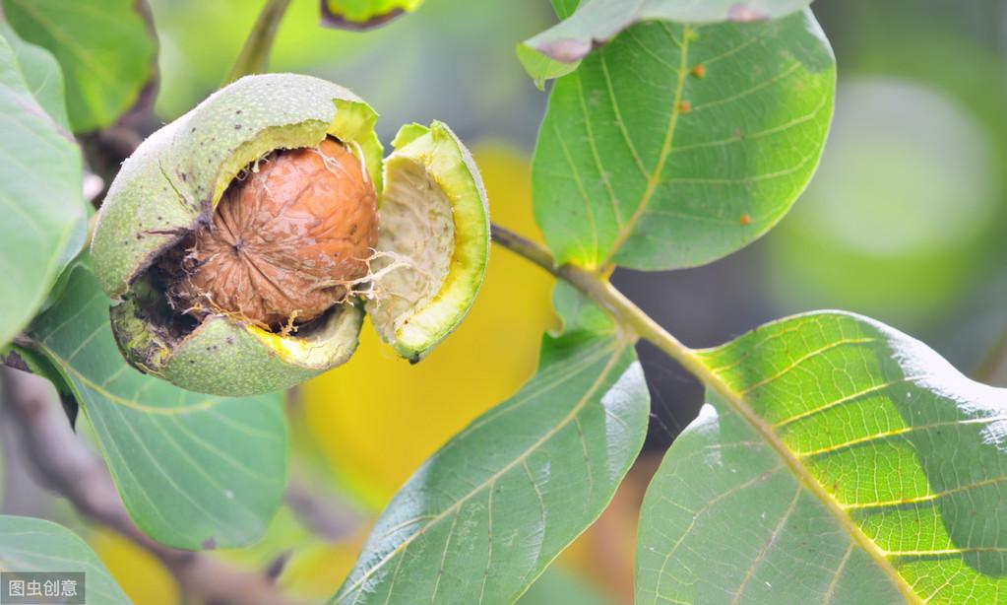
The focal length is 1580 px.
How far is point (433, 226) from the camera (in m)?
0.27
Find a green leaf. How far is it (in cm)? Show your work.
Pixel: (683, 141)
Edge pixels: (537, 220), (831, 56)
Size in pixels = √((831 − 537)² + (220 − 56)²) = 337 px
True size ≈ 6.0 cm
Distance from the camera = focal length × true size / size in pixels = 1580 × 6.0 / 337 = 28.1 cm
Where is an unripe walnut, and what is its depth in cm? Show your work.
Pixel: (287, 236)
Edge pixels: (96, 270), (483, 204)
Size in pixels = √((483 − 96)² + (270 − 204)²) = 393 px
True size ≈ 6.4 cm
Distance from the camera = focal length × true size / size in pixels = 1580 × 6.4 / 393 = 25.7 cm
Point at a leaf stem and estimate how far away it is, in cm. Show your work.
Pixel: (603, 298)
Edge pixels: (494, 225), (708, 370)
Size in pixels = √((708 − 494)² + (370 − 225)²) = 258 px
True size ≈ 4.7 cm
Distance from the camera = focal length × true size / size in pixels = 1580 × 4.7 / 258 = 28.8 cm
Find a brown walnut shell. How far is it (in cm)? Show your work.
Pixel: (280, 239)
Edge pixels: (177, 307), (368, 180)
Size in pixels = √((368 − 177)² + (307 − 180)²) = 229 px
True size ≈ 3.8 cm
Distance from the camera = focal length × true size / size in pixels = 1580 × 3.8 / 229 = 26.2 cm
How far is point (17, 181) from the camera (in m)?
0.22
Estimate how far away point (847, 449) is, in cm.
26.5
